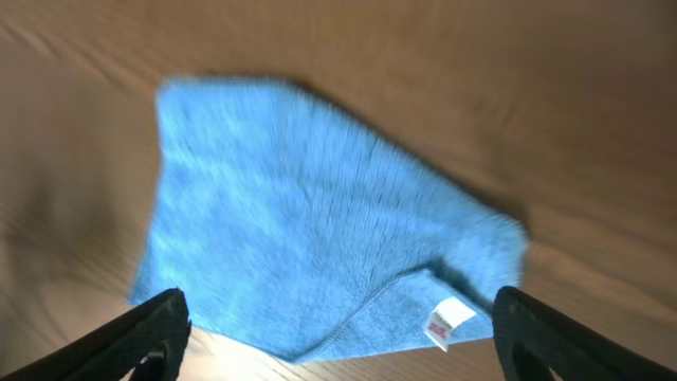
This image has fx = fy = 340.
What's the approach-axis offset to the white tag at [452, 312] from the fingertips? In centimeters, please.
Close to 11.9 centimeters.
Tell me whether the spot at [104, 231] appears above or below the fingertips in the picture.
In the picture, the spot at [104, 231] is above the fingertips.
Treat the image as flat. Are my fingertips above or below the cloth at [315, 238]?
In the image, the fingertips are below the cloth at [315, 238].
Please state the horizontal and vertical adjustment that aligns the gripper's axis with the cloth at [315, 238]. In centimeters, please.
To center the cloth at [315, 238] on the tool axis, the gripper moves 1.7 centimeters to the left and 8.0 centimeters down.
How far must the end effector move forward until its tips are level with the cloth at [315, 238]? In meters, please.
Roughly 0.164 meters ahead of the tips.
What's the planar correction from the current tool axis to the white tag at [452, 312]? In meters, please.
You'd move 0.085 meters to the right and 0.115 meters down.
